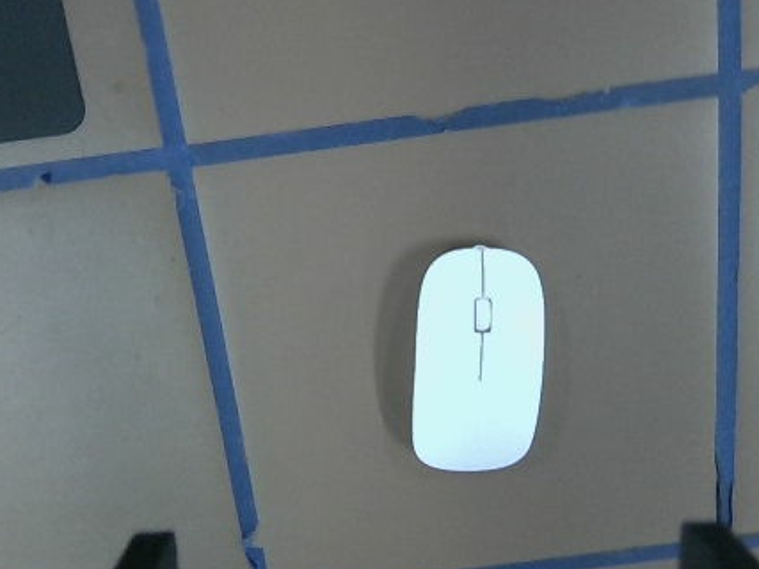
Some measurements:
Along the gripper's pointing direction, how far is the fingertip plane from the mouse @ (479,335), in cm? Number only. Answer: 22.4
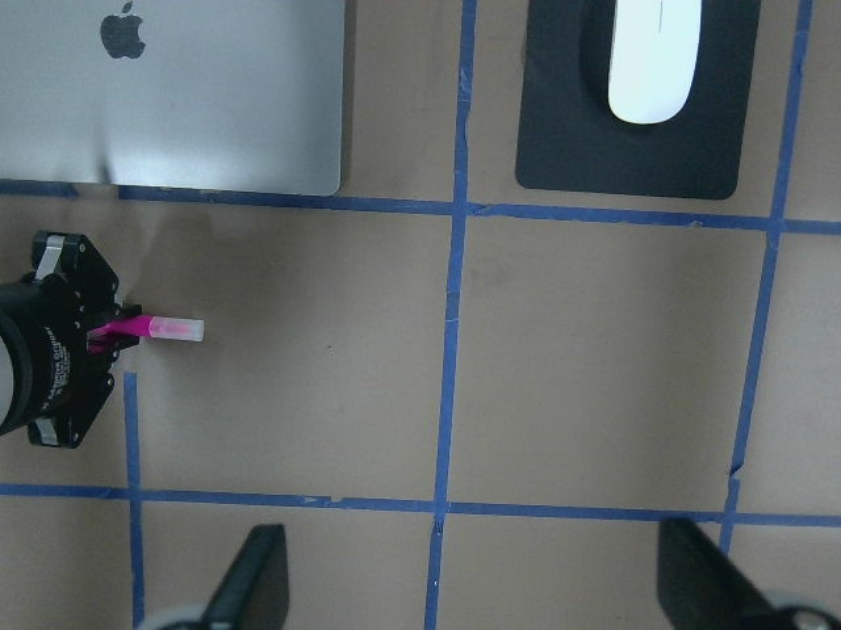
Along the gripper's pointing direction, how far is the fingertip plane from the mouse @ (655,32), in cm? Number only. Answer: 27.9
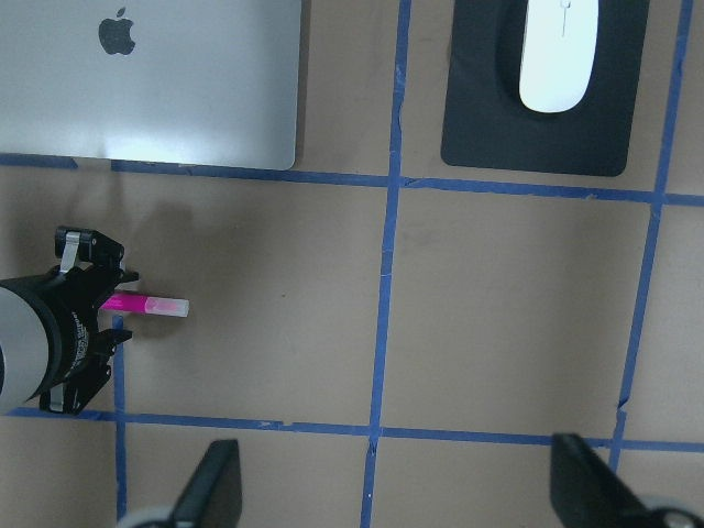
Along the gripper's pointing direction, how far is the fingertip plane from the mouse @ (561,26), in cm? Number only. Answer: 27.9
